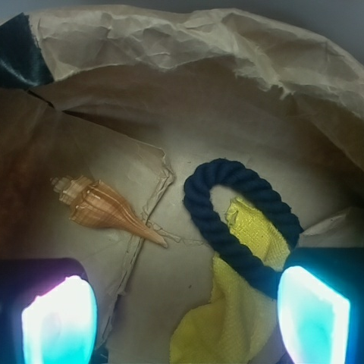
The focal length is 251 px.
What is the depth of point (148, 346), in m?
0.172
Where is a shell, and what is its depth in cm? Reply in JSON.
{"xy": [104, 207], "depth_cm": 16.3}
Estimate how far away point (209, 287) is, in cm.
17.5
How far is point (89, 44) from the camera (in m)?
0.094
